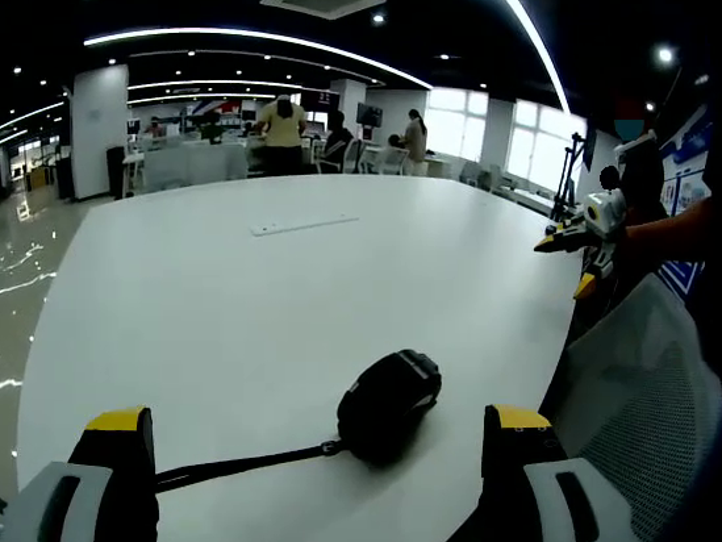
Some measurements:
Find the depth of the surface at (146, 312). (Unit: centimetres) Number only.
29.7
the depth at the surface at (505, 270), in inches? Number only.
22.4
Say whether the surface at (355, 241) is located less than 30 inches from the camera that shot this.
yes
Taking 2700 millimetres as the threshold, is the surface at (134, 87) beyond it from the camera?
yes
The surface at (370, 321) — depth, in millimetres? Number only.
361
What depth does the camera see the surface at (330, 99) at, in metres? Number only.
5.963
